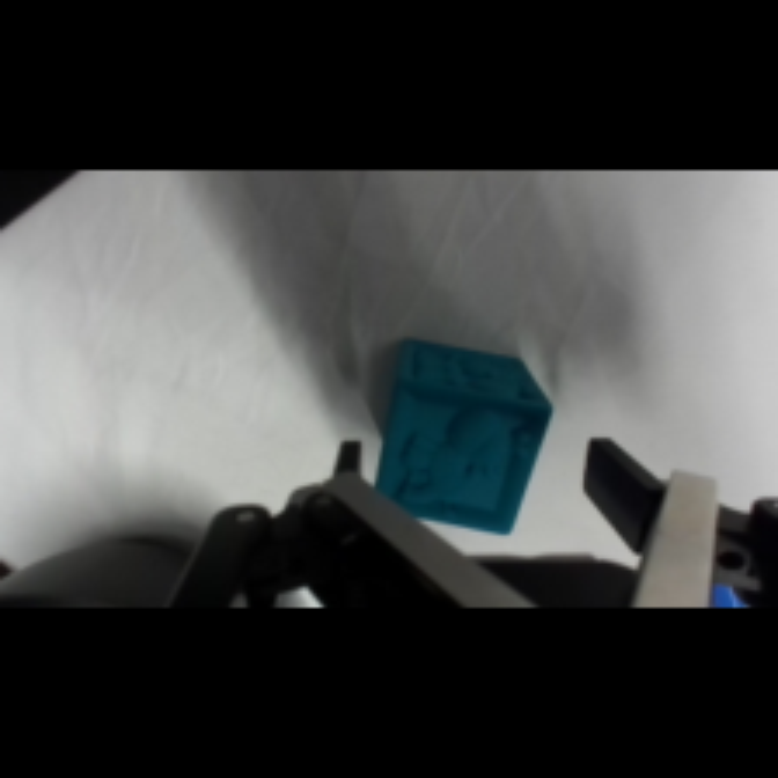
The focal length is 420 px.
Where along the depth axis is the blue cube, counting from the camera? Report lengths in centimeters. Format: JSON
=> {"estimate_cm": 14.5}
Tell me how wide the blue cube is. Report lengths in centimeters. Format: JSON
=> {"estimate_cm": 5.1}
